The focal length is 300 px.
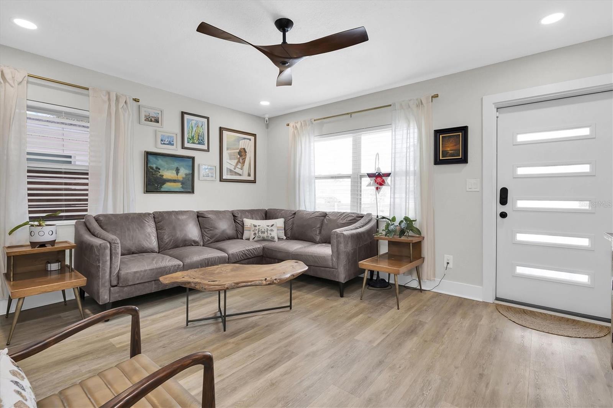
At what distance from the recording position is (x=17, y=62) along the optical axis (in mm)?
2908

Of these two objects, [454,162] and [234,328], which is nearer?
[234,328]

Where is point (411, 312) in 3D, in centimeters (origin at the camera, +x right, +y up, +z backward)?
(102, -106, -291)

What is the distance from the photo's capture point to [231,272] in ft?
8.84

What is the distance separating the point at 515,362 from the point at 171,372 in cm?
220

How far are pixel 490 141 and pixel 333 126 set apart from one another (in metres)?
2.12

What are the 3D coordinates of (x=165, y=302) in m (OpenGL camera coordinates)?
(-1.49, -1.04, -3.14)

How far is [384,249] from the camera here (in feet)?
13.1

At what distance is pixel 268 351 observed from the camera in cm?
215

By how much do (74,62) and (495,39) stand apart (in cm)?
420

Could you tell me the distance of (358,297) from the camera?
10.9ft

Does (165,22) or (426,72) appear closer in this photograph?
(165,22)

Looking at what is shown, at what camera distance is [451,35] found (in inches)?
103

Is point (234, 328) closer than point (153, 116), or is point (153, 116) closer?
point (234, 328)

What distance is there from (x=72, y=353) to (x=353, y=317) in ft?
7.28

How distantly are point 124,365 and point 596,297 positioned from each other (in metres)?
3.69

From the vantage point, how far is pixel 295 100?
175 inches

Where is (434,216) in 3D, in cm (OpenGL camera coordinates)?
(152, -15, -354)

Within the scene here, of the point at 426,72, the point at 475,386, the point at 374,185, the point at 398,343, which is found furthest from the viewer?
the point at 374,185

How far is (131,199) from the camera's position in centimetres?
361

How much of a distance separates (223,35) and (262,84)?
1.69m

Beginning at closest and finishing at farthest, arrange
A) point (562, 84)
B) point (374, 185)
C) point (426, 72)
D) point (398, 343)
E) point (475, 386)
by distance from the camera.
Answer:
1. point (475, 386)
2. point (398, 343)
3. point (562, 84)
4. point (426, 72)
5. point (374, 185)

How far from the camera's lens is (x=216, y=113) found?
15.1 ft
